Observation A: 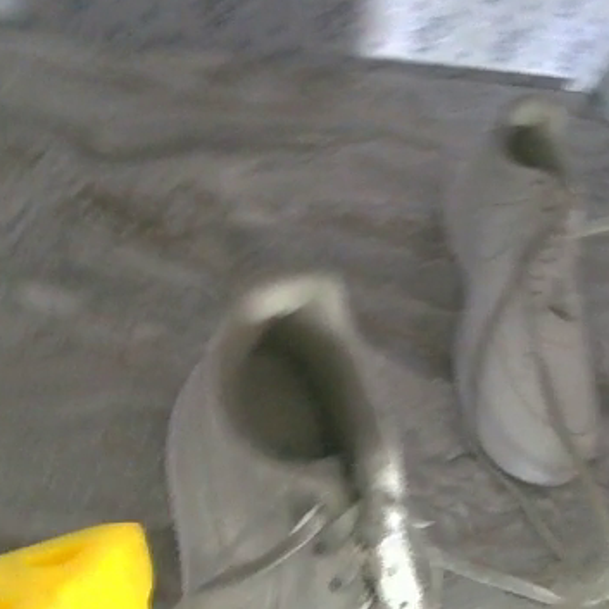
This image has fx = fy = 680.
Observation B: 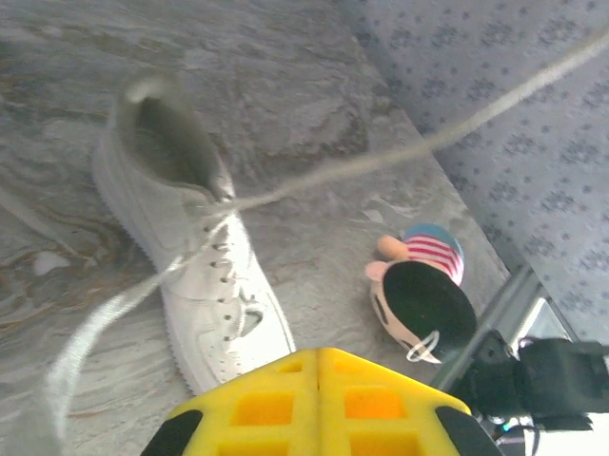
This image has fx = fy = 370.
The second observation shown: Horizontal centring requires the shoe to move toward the right.
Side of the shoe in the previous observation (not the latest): right.
